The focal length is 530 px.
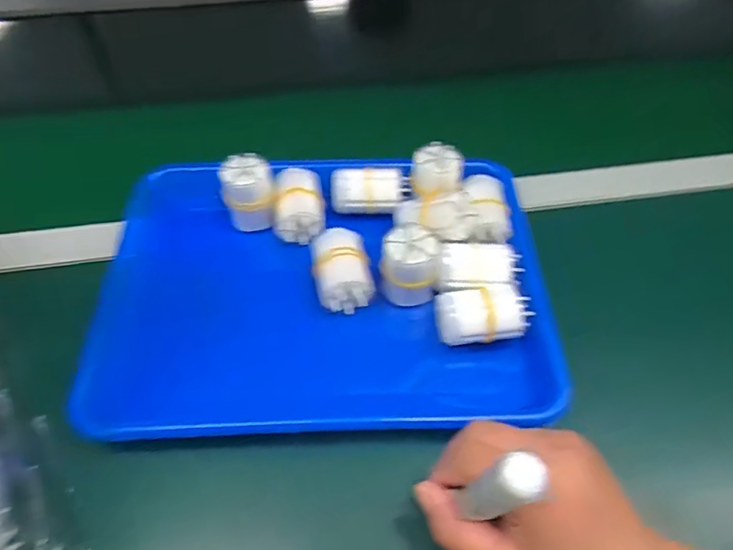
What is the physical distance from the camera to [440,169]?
43.5 centimetres

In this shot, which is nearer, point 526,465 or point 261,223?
point 526,465

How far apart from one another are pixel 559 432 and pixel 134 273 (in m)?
0.325

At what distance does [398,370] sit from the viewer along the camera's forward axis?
0.434 metres

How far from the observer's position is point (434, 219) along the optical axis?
415 millimetres

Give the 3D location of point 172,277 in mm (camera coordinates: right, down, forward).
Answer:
(-157, 2, 428)

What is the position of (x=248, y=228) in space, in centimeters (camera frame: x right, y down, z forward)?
(-10.1, -4.0, 45.5)

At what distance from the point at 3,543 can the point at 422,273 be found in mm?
310

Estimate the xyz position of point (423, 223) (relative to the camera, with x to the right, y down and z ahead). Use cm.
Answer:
(4.5, -4.1, 41.9)

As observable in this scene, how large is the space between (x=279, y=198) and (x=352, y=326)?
0.410 ft

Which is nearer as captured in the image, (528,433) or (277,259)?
(528,433)

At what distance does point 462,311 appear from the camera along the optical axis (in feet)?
1.231

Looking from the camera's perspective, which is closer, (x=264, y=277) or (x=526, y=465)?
(x=526, y=465)

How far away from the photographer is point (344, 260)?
0.402 m

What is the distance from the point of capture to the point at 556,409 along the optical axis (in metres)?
0.342

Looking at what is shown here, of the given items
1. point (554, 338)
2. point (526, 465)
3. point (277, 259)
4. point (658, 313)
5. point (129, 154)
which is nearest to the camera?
point (526, 465)

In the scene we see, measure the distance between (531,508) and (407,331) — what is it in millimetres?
209

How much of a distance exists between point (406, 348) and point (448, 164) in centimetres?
15.6

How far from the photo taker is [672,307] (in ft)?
2.218

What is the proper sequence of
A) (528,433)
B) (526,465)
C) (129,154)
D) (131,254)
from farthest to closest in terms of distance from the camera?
(129,154), (131,254), (528,433), (526,465)

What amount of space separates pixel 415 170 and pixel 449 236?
0.072m

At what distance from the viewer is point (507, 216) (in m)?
0.439

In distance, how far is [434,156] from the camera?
438 millimetres
